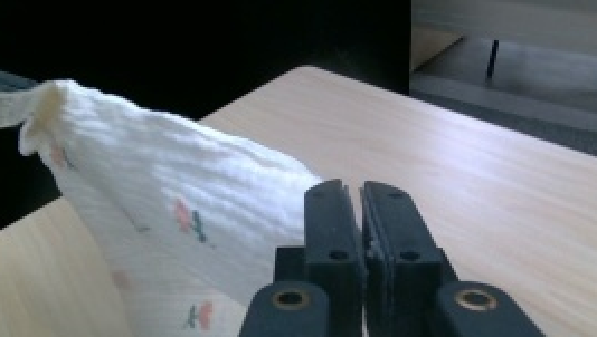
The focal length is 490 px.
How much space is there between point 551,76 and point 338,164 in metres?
1.54

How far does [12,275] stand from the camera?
0.52 m

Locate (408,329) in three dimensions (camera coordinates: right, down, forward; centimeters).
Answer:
(1.7, 2.6, 7.5)

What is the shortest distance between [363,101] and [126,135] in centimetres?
52.0

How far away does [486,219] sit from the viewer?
43.6cm

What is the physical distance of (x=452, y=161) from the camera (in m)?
0.51

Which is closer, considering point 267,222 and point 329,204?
point 329,204

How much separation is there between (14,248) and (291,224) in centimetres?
55.8

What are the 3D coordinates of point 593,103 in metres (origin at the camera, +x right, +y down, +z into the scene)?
(0.975, -0.214, 1.585)

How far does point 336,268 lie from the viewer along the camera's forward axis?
0.07 meters

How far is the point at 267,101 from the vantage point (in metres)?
0.72

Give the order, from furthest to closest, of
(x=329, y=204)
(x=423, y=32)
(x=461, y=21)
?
(x=423, y=32) → (x=461, y=21) → (x=329, y=204)

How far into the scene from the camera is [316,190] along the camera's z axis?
104mm

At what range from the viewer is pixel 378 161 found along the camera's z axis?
0.54 meters

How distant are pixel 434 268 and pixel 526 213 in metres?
0.40

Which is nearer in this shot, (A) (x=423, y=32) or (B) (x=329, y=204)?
(B) (x=329, y=204)

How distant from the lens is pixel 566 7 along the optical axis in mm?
1414

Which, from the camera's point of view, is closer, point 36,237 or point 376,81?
point 36,237

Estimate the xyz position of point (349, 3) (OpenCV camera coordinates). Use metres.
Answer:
(0.143, -0.456, 1.361)

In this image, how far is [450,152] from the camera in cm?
52.6

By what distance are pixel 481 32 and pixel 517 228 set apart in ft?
4.58

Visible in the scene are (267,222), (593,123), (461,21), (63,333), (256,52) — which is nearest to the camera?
(267,222)

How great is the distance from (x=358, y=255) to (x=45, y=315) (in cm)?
47.6
